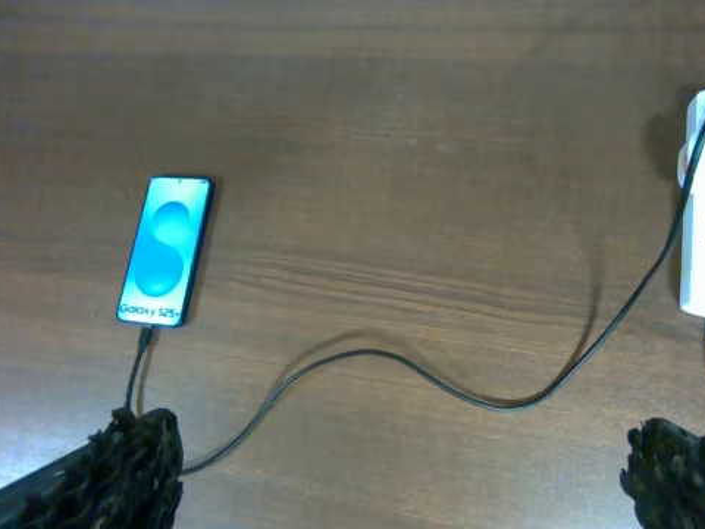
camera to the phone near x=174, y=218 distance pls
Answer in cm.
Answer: approximately 49.8 cm
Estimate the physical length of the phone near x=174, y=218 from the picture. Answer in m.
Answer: approximately 0.158 m
